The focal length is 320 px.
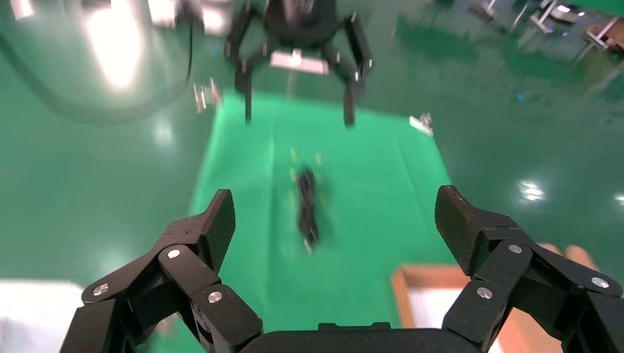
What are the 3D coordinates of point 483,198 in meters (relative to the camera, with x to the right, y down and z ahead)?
(0.442, 0.047, 0.835)

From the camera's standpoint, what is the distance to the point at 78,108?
0.718 meters

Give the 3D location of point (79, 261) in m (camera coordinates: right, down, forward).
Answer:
(-0.376, 0.130, 0.508)

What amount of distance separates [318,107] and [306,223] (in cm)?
40.6

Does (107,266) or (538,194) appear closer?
(107,266)

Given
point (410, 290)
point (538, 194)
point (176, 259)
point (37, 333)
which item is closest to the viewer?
point (176, 259)

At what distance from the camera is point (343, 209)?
699 millimetres

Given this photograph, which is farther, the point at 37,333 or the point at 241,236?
the point at 241,236

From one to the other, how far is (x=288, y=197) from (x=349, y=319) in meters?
0.274

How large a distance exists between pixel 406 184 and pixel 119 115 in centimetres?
69.8

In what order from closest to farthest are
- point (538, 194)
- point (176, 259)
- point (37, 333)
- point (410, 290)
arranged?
point (176, 259), point (37, 333), point (410, 290), point (538, 194)

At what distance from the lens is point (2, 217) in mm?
526

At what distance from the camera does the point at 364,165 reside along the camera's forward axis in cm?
81.2

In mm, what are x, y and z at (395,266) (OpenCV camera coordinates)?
(160, 170, 629)

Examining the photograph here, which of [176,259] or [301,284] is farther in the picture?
[301,284]

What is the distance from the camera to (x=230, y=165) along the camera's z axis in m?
0.713

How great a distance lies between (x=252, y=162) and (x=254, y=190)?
8.1 cm

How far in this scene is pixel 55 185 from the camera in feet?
1.913

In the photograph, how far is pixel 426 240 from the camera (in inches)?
26.98

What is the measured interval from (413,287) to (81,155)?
70.4cm

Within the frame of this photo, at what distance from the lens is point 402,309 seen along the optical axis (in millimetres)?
566

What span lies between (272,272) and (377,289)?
193 millimetres

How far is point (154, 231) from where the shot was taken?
0.570 metres
